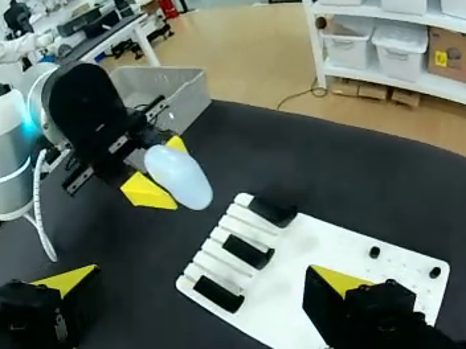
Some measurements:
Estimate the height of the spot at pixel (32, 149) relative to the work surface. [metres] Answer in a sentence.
It's 0.19 metres up.

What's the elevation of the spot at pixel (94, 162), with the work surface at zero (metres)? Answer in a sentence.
Its height is 0.18 metres.

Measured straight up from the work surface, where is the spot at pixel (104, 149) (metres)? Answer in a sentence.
Its height is 0.18 metres.

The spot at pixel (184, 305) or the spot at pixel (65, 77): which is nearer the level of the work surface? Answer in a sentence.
It's the spot at pixel (184, 305).

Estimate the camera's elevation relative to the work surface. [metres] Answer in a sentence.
The camera is at 0.31 metres.

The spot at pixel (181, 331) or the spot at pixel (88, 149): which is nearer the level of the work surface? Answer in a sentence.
The spot at pixel (181, 331) is lower.

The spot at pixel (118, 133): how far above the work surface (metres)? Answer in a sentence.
It's 0.19 metres up.

